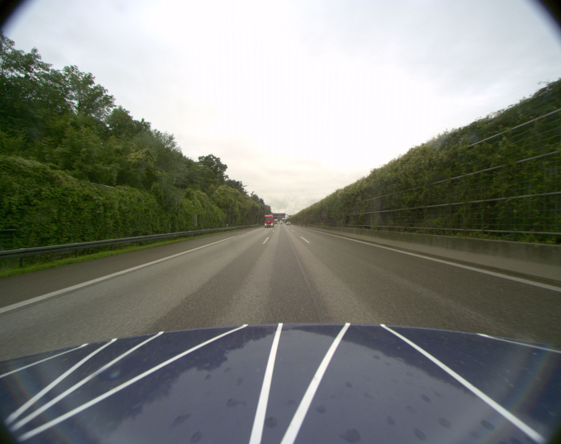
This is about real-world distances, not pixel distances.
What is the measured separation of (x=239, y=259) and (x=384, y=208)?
31.8 feet

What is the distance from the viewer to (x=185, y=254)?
1102 cm

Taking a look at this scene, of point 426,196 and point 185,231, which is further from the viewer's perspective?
point 185,231

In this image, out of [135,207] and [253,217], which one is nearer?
[135,207]

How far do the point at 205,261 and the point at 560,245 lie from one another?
11.1 m

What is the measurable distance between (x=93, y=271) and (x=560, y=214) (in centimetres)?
1441

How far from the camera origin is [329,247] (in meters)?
12.6

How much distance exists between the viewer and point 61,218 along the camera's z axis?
405 inches

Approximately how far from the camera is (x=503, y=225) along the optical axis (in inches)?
239

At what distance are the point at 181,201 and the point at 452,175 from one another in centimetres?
2230

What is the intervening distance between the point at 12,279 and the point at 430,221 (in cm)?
1627

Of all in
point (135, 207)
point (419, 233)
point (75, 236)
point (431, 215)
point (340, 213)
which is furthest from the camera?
point (340, 213)

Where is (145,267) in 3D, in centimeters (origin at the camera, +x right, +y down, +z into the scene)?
(-544, 181, 800)

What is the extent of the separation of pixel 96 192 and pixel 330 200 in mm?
22357

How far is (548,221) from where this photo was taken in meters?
5.19

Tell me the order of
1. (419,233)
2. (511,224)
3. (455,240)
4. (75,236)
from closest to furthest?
(511,224)
(455,240)
(419,233)
(75,236)

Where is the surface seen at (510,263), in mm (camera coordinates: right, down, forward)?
(6092, 1092, 5233)

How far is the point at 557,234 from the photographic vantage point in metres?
4.98

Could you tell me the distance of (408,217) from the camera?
10.7 meters

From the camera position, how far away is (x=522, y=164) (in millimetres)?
5670

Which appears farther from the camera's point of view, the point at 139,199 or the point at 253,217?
the point at 253,217

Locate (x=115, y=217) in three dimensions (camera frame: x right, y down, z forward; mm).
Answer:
(-11164, -277, 13480)

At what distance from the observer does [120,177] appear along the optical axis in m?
16.9
